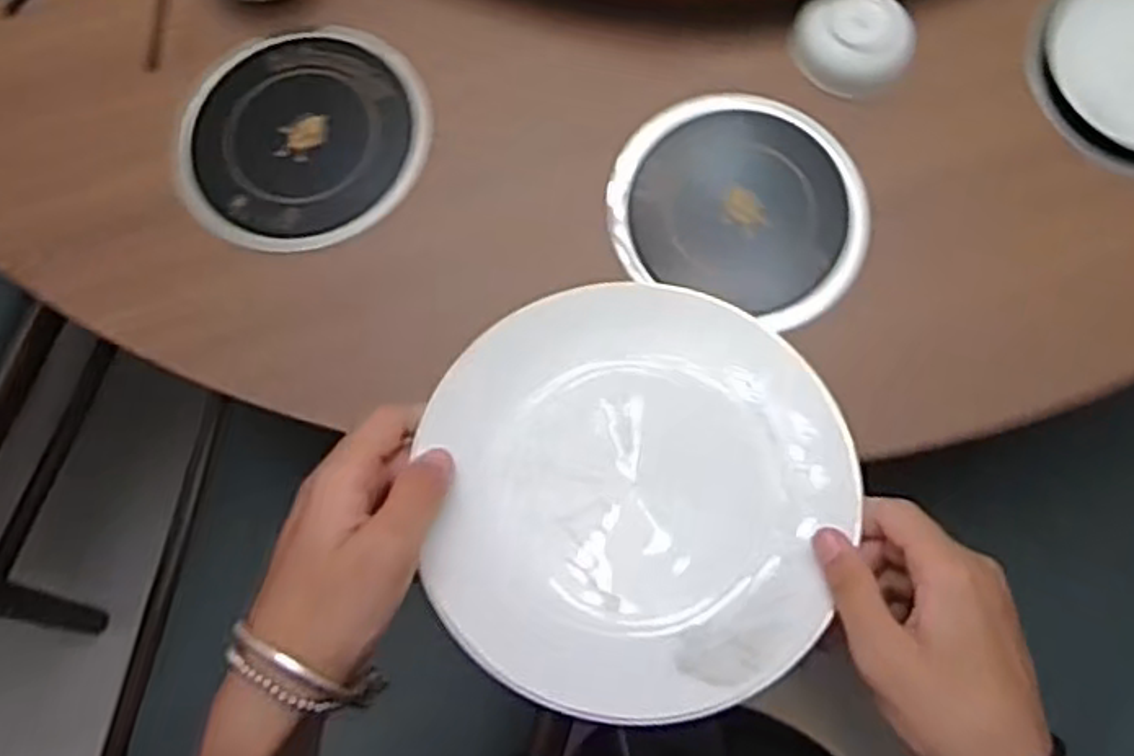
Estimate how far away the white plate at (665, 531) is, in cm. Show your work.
Endpoints: (412, 450), (855, 450)
Physical span ≈ 18.9 cm
Span in the image = 855 - 412 = 443 px
Focal length ≈ 960 px
Depth = focal length * physical span / span in the image = 960 * 18.9 / 443 = 41.0 cm
